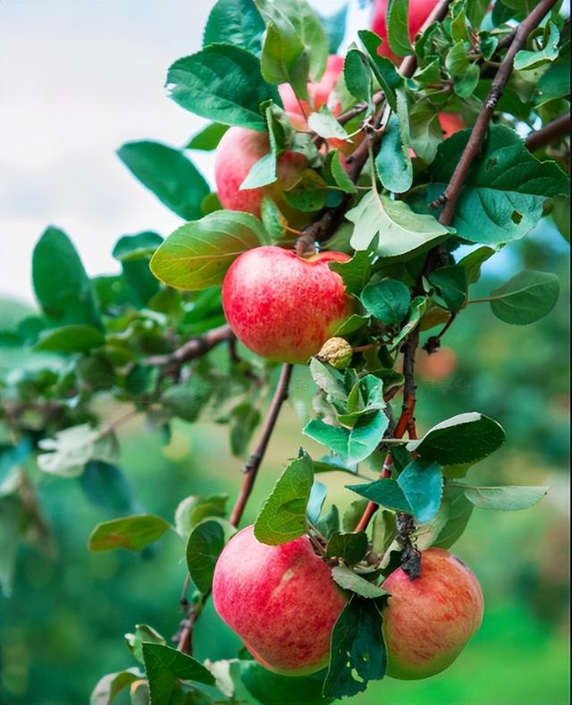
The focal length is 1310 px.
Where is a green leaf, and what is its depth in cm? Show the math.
Position in the image: (497, 186)
Edge pixels: (431, 172), (567, 191)
Size in the image = √((567 − 431)² + (191 − 172)²) = 137 px
True size ≈ 7.2 cm
Depth = focal length × true size / size in the image = 1310 × 7.2 / 137 = 68.8 cm
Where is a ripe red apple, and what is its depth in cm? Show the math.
Position in the image: (277, 601)
Edge pixels: (234, 537), (322, 667)
Size in the image = √((322 − 234)² + (667 − 537)²) = 157 px
True size ≈ 7.7 cm
Depth = focal length × true size / size in the image = 1310 × 7.7 / 157 = 64.2 cm
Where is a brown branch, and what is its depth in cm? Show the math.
Position in the image: (240, 498)
Edge pixels: (179, 649), (291, 367)
Size in the image = √((291 − 179)² + (649 − 367)²) = 303 px
True size ≈ 18.1 cm
Depth = focal length × true size / size in the image = 1310 × 18.1 / 303 = 78.3 cm
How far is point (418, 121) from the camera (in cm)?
72.5
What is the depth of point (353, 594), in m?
0.64
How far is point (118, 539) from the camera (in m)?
0.80
